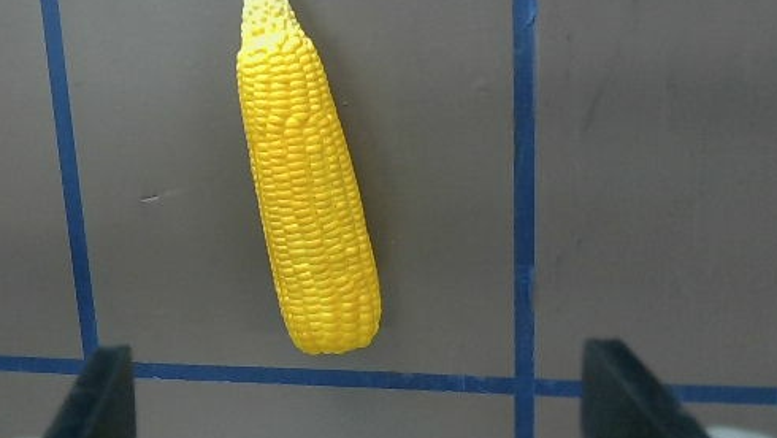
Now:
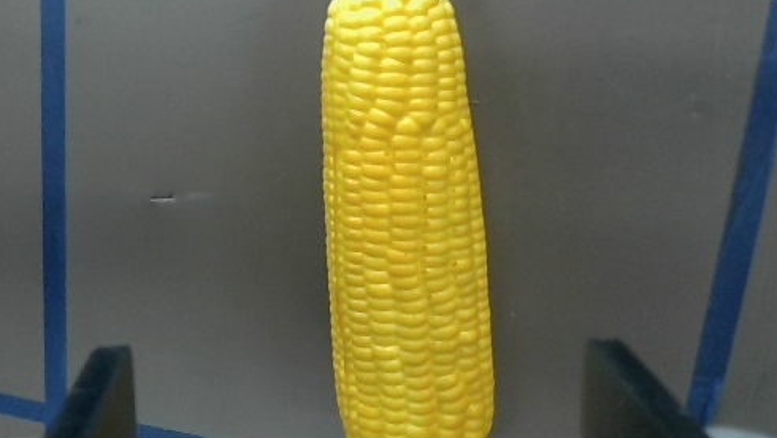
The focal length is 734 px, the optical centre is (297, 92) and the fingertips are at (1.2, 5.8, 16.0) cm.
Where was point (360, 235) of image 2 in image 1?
[274, 196]
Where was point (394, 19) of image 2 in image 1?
[275, 59]
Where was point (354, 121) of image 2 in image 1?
[260, 124]
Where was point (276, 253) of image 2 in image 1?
[231, 223]
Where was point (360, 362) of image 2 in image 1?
[288, 278]
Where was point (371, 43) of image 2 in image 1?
[263, 75]
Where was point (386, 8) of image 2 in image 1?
[269, 52]
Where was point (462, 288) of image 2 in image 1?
[342, 220]
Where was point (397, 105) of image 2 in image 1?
[284, 111]
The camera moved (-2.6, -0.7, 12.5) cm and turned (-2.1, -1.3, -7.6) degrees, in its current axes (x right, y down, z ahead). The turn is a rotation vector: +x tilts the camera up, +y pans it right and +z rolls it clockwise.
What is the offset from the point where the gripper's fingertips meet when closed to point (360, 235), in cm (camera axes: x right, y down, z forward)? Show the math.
Same point in image 1: (274, 196)
Lens distortion: small
With the camera's turn undone = (274, 196) rotated by (2.1, 1.3, 7.6) degrees = (279, 166)
Parallax in x = 279 − 360 = -81 px
Pixels from centre = 279 − 297 = -18 px
Depth = (focal length × move right − pixels from centre × move ahead) / parallax = (734 × (-2.6) − (-18) × 12.5) / (-81) = (-1908.4 − (-225)) / (-81) = -1683.4 / (-81) = 20.8 cm
Right of the camera = (x − centre x) × depth / focal length = (360 − 297) × 20.8 / 734 = 1.8 cm
Down from the camera = (y − centre y) × depth / focal length = (235 − 92) × 20.8 / 734 = 4.1 cm
From the fingertips = (right, down, depth) − fingertips = (1.8, 4.1, 20.8) − (1.2, 5.8, 16.0) = (0.6, -1.7, 4.8) cm
Would the fingertips close on that exact spot? no
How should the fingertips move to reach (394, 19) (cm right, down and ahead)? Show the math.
Same point in image 1: (275, 59)
Lens distortion: small
With the camera's turn undone = (275, 59) rotated by (2.1, 1.3, 7.6) degrees = (298, 31)
Parallax in x = 298 − 394 = -96 px
Pixels from centre = 298 − 297 = 1 px
Depth = (focal length × move right − pixels from centre × move ahead) / parallax = (734 × (-2.6) − 1 × 12.5) / (-96) = (-1908.4 − 12.5) / (-96) = -1920.9 / (-96) = 20.0 cm
Right of the camera = (x − centre x) × depth / focal length = (394 − 297) × 20.0 / 734 = 2.6 cm
Down from the camera = (y − centre y) × depth / focal length = (19 − 92) × 20.0 / 734 = -2.0 cm
From the fingertips = (right, down, depth) − fingertips = (2.6, -2.0, 20.0) − (1.2, 5.8, 16.0) = (1.4, -7.8, 4.0) cm
Would the fingertips close on that exact spot? no
